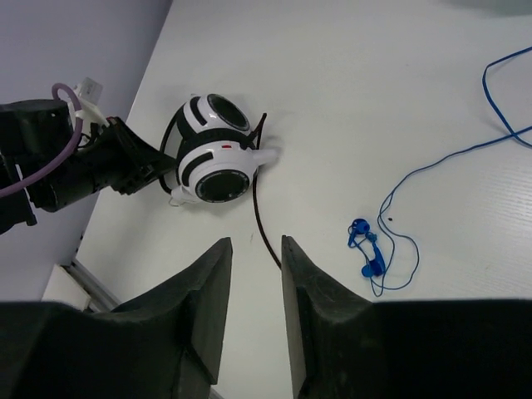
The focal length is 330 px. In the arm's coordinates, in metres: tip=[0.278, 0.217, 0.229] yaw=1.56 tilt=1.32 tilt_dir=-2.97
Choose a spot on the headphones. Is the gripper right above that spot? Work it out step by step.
Headphones: at (219, 160)
Spot straight below the gripper: (393, 289)
Gap right in the picture ≈ -0.146 m
Gap up in the picture ≈ 0.145 m
Picture right, in the arm's axes = (cos(yaw), sin(yaw)) = (cos(1.56), sin(1.56)) = (0.011, 1.000)
Picture up, in the arm's axes = (-sin(yaw), cos(yaw)) = (-1.000, 0.011)
Move = gap right × picture right + gap up × picture up = -0.146 × (0.011, 1.000) + 0.145 × (-1.000, 0.011) = (-0.147, -0.144) m
Goal = tip + move = (0.278, 0.217) + (-0.147, -0.144) = (0.131, 0.073) m
Length of the move = √((-0.147)² + (-0.144)²) = 0.206 m
Lined up (within 0.02 m)? 0.206 ≥ 0.02, so no
